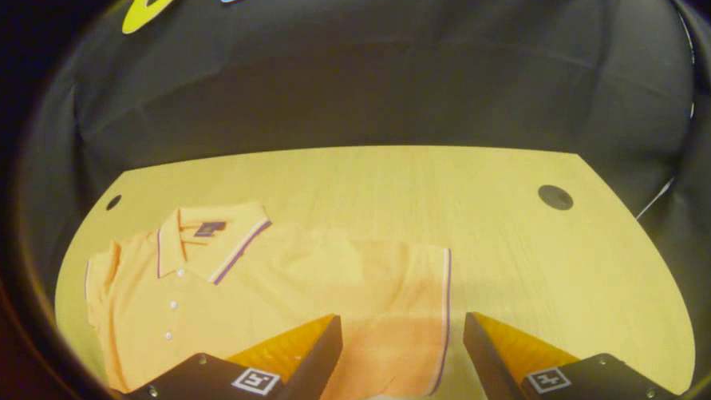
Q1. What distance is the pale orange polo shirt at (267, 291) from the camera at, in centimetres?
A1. 22.0 centimetres

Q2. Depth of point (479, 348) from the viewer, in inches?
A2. 3.9 inches

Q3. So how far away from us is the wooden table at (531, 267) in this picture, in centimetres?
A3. 19.6 centimetres

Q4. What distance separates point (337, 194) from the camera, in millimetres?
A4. 337 millimetres

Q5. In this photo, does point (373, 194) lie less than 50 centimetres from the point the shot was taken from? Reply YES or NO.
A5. YES

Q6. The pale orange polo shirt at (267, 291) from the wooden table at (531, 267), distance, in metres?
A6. 0.255 metres

